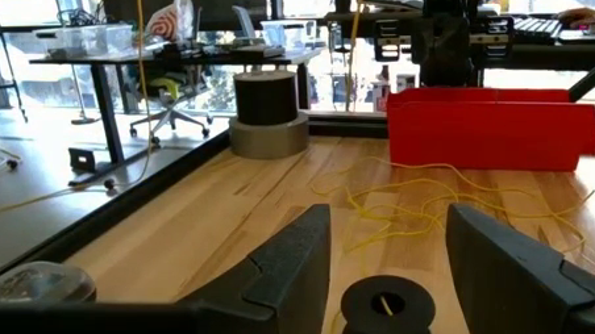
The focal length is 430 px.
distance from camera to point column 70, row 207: 2.568 m.
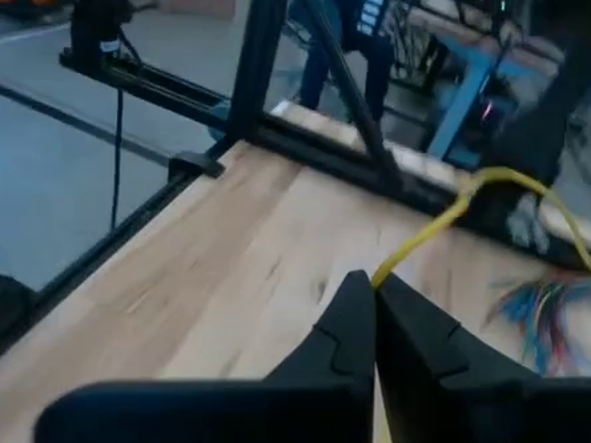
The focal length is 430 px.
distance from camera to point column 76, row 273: 0.354 m.
